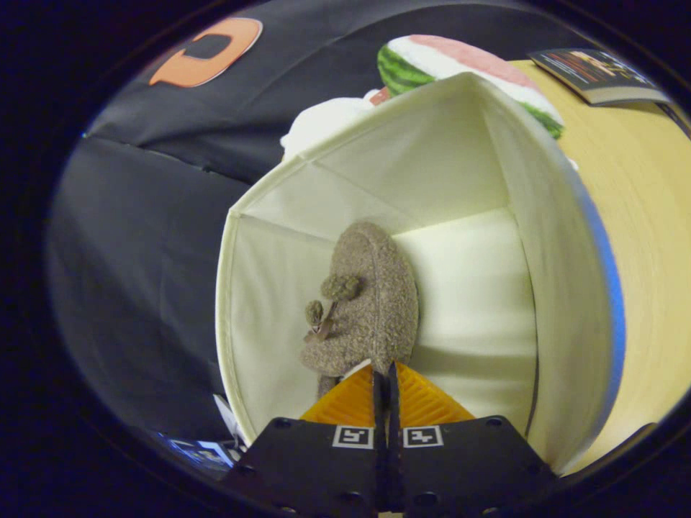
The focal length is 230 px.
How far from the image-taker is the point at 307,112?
268 mm

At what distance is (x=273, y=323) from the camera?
0.533ft

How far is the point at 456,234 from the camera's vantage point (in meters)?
0.192

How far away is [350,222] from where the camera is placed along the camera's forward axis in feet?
0.632

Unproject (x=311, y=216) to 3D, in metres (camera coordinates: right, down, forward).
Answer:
(-0.028, -0.038, 0.180)

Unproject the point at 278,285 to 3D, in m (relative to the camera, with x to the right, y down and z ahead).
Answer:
(-0.053, 0.023, 0.175)

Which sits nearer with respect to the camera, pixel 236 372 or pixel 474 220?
pixel 236 372

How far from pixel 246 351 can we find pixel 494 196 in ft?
0.734

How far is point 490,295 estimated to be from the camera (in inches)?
6.26

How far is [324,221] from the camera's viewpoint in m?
0.189

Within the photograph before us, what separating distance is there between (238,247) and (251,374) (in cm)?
10.3

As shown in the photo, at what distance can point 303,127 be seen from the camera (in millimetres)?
265

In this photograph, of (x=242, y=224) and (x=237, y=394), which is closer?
(x=237, y=394)

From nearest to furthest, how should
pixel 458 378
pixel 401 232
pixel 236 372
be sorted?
pixel 236 372, pixel 458 378, pixel 401 232

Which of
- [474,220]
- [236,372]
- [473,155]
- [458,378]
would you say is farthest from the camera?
[474,220]

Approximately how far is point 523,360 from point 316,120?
36.9 centimetres

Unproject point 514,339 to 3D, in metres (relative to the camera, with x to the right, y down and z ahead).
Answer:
(0.125, 0.073, 0.132)

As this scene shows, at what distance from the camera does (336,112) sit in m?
0.238

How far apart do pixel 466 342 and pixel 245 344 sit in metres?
0.169

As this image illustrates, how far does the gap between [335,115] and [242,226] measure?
0.199 meters

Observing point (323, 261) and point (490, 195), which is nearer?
point (490, 195)

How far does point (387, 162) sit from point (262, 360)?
168 mm

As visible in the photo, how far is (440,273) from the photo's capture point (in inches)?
7.67
